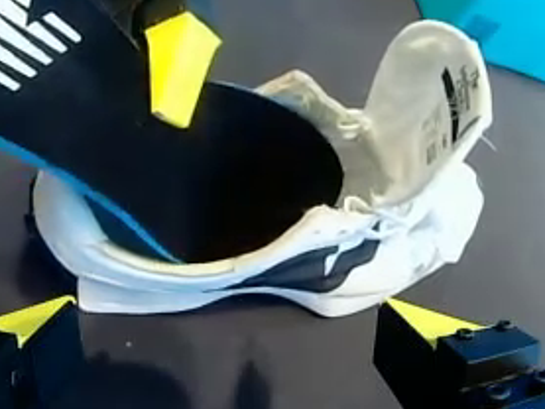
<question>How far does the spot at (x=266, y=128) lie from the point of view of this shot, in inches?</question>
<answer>About 7.5 in</answer>
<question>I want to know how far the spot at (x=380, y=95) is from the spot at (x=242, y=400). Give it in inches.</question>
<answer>About 7.5 in</answer>
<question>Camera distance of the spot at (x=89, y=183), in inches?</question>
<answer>About 4.5 in</answer>
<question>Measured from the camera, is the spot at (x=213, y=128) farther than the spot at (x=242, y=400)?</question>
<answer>No</answer>
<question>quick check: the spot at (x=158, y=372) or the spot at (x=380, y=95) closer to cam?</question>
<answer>The spot at (x=380, y=95)</answer>
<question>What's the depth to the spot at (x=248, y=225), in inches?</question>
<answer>About 7.5 in</answer>
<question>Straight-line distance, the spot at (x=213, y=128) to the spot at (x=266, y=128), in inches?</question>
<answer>About 1.1 in</answer>
